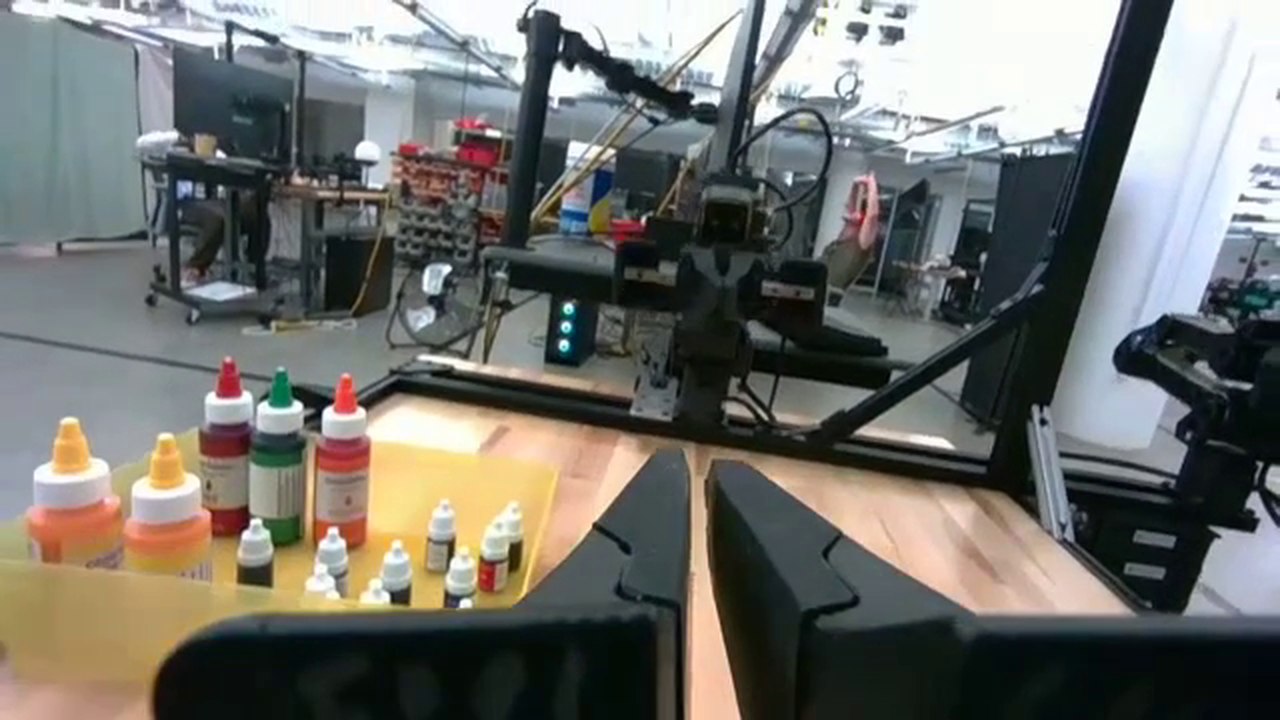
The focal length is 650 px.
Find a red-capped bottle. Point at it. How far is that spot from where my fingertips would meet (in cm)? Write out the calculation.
Where the fingertips would meet: at (705, 479), depth: about 11.0 cm
Red-capped bottle: at (341, 511), depth: about 42.0 cm
Forward = object depth - fingertip depth = 42.0 - 11.0 = 31.0 cm
Right of the fingertips: about -20.9 cm
Down from the fingertips: about 7.5 cm
Straight-line distance = sqrt(forward^2 + right^2 + down^2) = sqrt(31.0^2 + (-20.9)^2 + 7.5^2) = 38.1 cm
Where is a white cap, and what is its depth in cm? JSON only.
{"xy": [397, 571], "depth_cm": 35.9}
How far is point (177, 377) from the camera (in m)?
2.340
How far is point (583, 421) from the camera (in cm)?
69.7
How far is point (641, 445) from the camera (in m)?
0.675
